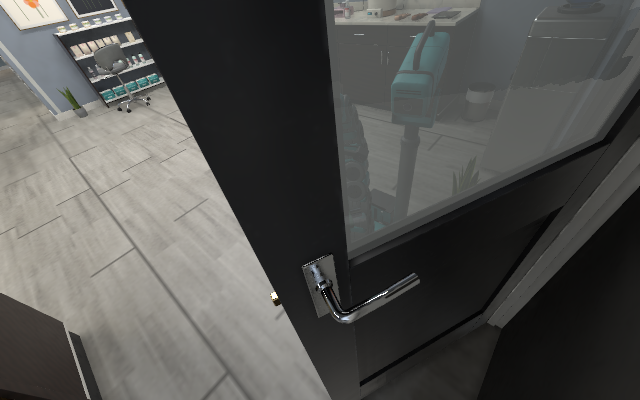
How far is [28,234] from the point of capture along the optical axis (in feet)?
6.95

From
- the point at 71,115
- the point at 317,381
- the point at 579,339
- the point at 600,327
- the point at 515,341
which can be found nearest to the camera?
the point at 600,327

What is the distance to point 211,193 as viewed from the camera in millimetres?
2202

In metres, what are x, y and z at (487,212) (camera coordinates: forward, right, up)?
(0.444, 0.292, -0.022)

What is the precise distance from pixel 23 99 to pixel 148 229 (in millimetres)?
6422

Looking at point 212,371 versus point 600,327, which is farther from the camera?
point 212,371

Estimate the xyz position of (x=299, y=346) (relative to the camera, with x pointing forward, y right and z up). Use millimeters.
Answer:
(1237, -100, -713)

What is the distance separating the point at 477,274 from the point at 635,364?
1.154ft

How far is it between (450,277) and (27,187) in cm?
399.1

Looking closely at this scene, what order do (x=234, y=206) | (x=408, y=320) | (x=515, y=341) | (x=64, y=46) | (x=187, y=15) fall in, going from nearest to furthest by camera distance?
1. (x=187, y=15)
2. (x=234, y=206)
3. (x=408, y=320)
4. (x=515, y=341)
5. (x=64, y=46)

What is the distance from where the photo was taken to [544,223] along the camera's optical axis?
2.173ft

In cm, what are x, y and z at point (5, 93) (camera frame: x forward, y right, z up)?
(598.3, -740.2, 250.7)

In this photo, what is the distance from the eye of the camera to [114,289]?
161.3 centimetres

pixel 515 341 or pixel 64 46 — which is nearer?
pixel 515 341

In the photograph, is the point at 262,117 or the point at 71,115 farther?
the point at 71,115

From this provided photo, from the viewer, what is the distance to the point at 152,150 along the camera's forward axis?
292.7cm

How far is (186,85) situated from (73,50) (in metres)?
5.49

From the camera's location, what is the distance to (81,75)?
4.05m

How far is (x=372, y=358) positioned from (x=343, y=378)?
0.368 ft

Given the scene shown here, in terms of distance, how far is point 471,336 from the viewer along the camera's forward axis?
1.17 metres

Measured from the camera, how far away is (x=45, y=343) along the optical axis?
1141mm

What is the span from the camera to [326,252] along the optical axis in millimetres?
314

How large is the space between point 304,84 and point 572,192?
27.60 inches
